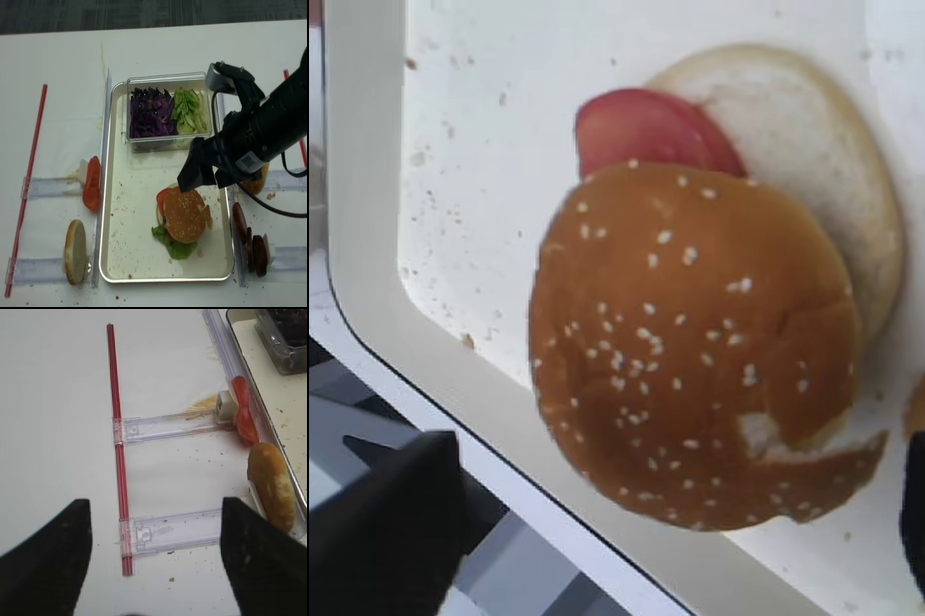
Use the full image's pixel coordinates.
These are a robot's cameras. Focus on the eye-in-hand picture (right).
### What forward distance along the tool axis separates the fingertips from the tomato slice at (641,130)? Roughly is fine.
62 millimeters

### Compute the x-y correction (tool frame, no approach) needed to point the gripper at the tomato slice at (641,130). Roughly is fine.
left by 10 millimeters, up by 55 millimeters

